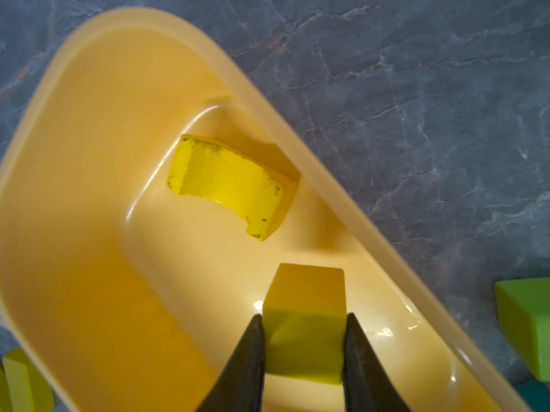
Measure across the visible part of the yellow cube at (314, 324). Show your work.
True span ≈ 2.7 cm
Edges: (262, 320), (345, 327)
Apparent span = √((345 - 262)² + (327 - 320)²) = 83 px
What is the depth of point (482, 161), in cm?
11.5
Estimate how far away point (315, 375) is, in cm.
7.8
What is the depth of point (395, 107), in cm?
12.0
